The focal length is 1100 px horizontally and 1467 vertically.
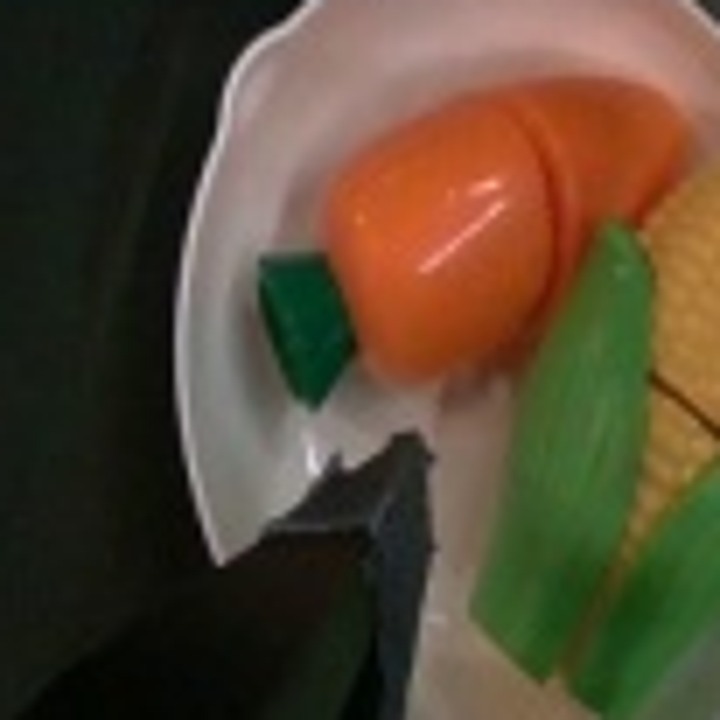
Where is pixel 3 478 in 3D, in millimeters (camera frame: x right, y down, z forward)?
(-61, 16, 205)

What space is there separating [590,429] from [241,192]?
0.075 m

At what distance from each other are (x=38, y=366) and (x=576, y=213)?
9.9 cm

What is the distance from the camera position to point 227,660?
0.094m

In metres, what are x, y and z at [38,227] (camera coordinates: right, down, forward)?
(-0.059, -0.019, 0.217)

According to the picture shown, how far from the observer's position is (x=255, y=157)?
20.9 cm

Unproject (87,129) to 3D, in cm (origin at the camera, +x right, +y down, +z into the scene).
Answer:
(-5.1, -3.3, 22.3)

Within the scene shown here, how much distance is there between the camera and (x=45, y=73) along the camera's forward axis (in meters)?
0.225

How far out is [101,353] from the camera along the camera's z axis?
0.214m

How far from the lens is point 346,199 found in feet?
0.629

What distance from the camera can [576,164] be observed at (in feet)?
0.629

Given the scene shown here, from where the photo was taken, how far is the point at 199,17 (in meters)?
0.232

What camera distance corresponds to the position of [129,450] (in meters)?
0.210

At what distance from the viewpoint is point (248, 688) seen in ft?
0.294
